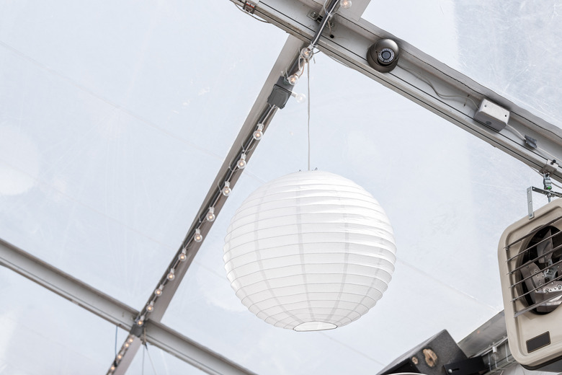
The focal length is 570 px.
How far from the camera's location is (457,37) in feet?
6.97

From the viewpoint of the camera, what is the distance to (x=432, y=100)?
7.52 feet

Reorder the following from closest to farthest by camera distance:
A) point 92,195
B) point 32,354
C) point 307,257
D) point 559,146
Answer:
point 307,257
point 559,146
point 92,195
point 32,354

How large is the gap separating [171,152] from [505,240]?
181 centimetres

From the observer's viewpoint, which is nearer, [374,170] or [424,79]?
[424,79]

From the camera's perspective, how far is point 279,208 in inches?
62.8

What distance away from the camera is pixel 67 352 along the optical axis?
4.53m

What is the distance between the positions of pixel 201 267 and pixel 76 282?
1.27 meters

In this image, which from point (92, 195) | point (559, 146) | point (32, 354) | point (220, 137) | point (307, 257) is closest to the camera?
point (307, 257)

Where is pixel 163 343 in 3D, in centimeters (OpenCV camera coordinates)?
(-86, 114, 415)

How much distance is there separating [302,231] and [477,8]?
1119 mm

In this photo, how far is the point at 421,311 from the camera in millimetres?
3154

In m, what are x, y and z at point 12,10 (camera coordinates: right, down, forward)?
(-1.31, -0.87, 2.77)

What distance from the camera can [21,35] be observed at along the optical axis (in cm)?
287

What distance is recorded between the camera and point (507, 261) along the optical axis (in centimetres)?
193

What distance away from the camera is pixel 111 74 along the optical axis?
2.84 meters

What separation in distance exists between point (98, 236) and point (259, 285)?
2446 mm

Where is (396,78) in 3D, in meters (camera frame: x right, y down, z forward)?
(0.46, -0.43, 2.27)

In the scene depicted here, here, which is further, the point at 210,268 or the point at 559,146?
the point at 210,268

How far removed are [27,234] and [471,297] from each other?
3008 mm

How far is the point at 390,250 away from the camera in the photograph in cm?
166

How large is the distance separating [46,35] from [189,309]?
1974 mm

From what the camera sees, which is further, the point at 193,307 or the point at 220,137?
the point at 193,307
